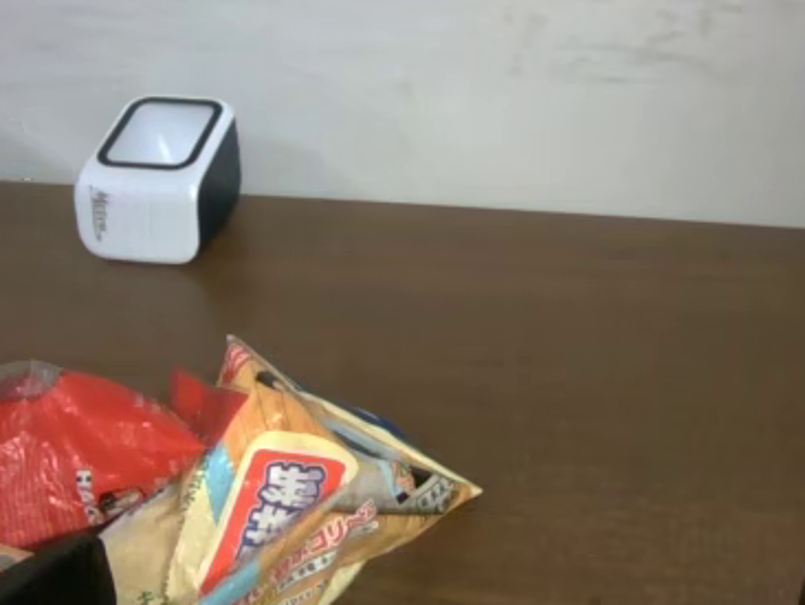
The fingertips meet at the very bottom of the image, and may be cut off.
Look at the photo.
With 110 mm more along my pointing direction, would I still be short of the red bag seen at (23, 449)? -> yep
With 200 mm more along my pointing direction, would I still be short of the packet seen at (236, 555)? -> nope
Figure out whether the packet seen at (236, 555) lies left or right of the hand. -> left
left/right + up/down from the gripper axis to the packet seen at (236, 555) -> left 73 mm; down 100 mm
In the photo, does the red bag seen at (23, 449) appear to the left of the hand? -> yep
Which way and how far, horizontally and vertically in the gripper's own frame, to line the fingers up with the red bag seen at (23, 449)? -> left 160 mm; down 83 mm
